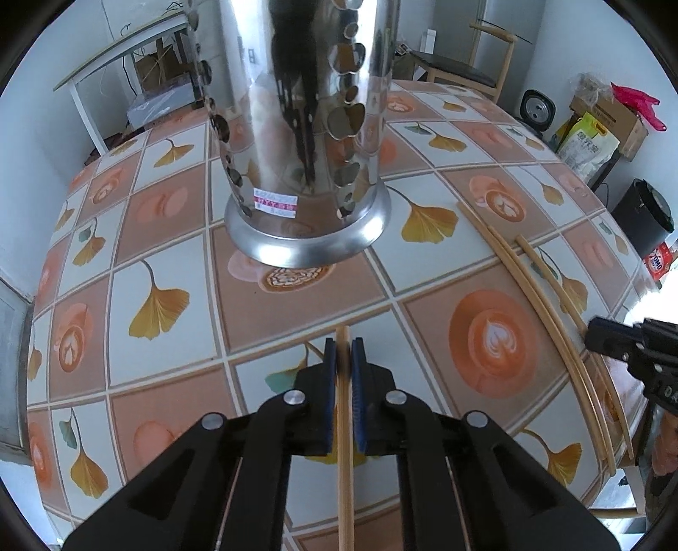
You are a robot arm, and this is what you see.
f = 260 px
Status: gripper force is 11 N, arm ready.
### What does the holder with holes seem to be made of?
It seems to be made of shiny metal, probably stainless steel.

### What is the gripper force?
11 N

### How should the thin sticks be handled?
Grip each one gently near its middle so it doesn't snap or slip.

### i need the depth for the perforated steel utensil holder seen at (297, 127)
88 mm from the camera.

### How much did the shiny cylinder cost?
I can't tell its price from the photo.

